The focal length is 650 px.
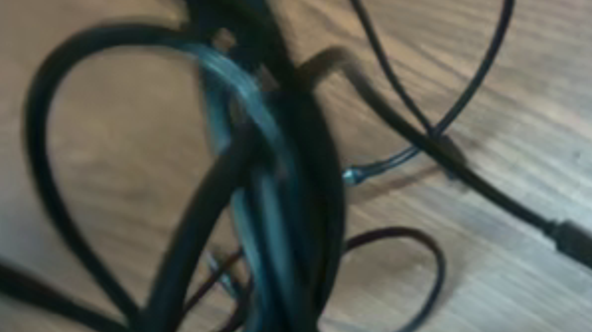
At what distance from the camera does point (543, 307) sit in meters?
0.332

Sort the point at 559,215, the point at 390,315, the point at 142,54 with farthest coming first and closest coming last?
the point at 142,54 → the point at 390,315 → the point at 559,215

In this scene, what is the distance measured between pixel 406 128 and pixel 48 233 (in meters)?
0.270

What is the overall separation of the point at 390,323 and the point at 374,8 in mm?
190

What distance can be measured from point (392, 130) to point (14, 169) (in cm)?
29.2

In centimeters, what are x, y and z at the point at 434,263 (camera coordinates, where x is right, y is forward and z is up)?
(7.8, 35.9, -5.5)

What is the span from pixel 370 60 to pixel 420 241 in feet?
0.376

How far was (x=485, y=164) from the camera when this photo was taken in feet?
1.178

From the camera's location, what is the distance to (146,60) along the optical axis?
0.466 m

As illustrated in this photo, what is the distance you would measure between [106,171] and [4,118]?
110mm

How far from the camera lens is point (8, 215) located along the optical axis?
0.490m

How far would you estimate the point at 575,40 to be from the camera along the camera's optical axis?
0.353 metres

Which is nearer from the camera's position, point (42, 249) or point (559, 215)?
point (559, 215)

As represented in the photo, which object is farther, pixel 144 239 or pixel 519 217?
pixel 144 239

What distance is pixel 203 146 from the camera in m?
0.434

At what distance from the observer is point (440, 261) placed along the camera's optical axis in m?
0.359

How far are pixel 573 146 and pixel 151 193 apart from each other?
0.268 metres

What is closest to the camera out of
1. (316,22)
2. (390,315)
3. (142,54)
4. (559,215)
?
(559,215)

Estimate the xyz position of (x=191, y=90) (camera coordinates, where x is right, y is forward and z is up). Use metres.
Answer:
(-0.070, 0.445, 0.050)

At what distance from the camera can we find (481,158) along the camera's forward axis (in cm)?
36.0

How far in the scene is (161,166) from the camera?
444mm

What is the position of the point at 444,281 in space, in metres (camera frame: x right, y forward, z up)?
(0.083, 0.355, -0.065)

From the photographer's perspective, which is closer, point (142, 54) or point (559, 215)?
point (559, 215)
